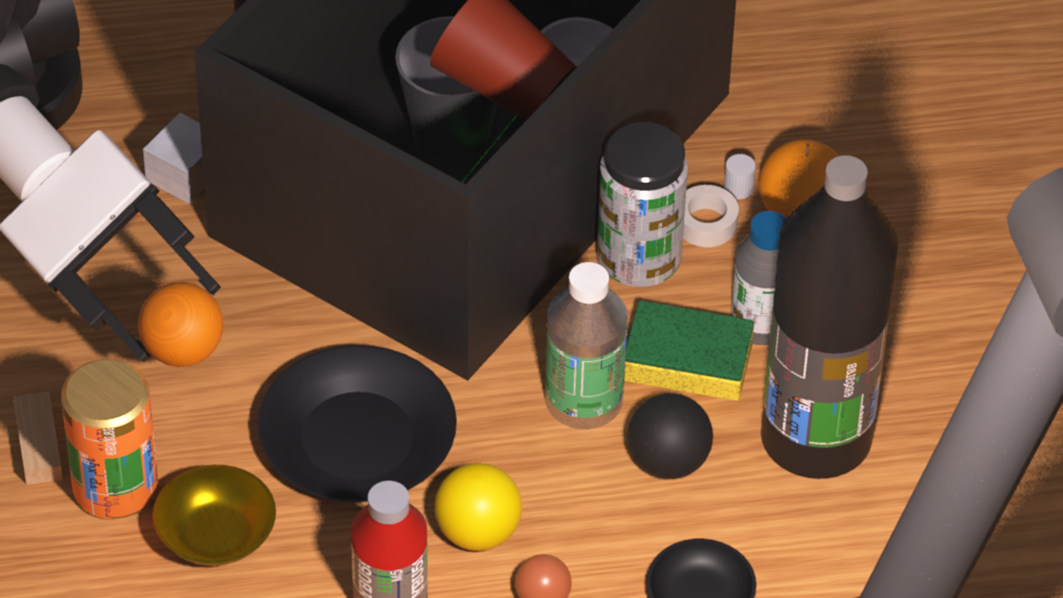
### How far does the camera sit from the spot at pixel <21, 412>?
309 cm

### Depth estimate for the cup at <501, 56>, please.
315 cm

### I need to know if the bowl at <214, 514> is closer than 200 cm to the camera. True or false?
False

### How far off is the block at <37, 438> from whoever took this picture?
307 cm

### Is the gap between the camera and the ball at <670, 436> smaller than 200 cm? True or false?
False

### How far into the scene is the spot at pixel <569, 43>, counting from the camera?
332 cm

